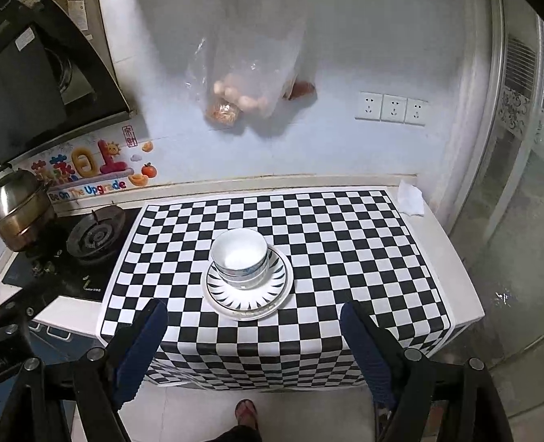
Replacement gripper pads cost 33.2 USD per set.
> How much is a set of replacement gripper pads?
33.2 USD
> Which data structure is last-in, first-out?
A stack
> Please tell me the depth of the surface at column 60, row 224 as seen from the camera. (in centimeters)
The camera is 78.0 cm from the surface at column 60, row 224.
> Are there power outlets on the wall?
Yes, there is a row of outlets on the wall at the upper right.
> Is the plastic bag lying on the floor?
No, the plastic bag is hanging against the wall.
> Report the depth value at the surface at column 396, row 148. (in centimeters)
Estimated at 75.0 cm.
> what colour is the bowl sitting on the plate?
White
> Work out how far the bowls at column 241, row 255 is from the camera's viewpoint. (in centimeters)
Depth: 49.2 cm.
